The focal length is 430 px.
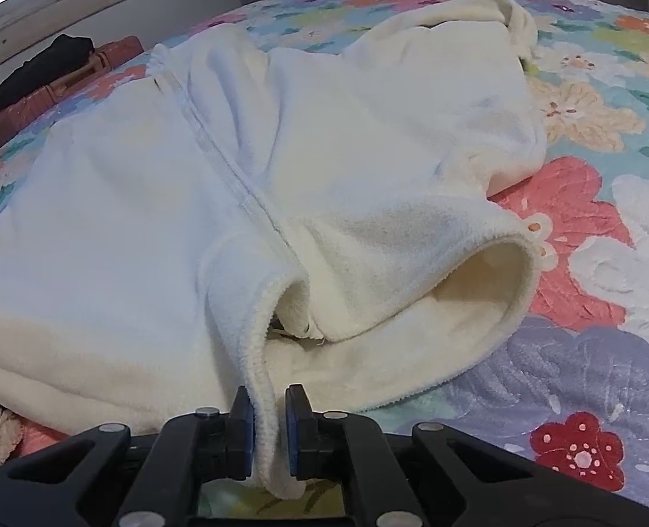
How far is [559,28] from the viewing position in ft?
1.706

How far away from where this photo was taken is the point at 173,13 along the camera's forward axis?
1367mm

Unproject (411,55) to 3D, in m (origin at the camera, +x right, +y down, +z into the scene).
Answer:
(0.095, -0.215, 0.408)

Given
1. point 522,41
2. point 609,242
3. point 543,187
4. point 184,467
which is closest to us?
point 184,467

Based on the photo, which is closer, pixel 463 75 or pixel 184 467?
pixel 184 467

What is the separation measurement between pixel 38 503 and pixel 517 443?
0.553 feet

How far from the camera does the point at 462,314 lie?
0.168 metres

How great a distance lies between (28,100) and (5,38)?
15.75 inches

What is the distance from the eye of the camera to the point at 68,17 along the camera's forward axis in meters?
1.048

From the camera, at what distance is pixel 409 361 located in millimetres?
164

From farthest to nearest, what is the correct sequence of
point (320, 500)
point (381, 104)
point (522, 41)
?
1. point (522, 41)
2. point (381, 104)
3. point (320, 500)

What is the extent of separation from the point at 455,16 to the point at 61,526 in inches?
21.92

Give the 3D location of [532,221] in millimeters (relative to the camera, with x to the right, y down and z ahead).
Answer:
(128, -27, 244)

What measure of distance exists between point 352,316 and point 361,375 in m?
0.024

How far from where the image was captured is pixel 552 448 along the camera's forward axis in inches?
5.89

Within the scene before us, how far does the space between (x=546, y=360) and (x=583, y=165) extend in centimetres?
17.6

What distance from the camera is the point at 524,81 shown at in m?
0.360

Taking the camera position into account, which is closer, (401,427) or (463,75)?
(401,427)

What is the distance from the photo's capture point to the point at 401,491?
63mm

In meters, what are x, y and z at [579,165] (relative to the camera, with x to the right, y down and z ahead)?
(0.189, -0.074, 0.273)

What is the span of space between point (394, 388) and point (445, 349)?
25 mm

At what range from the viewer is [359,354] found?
0.560 ft

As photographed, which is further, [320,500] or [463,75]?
[463,75]
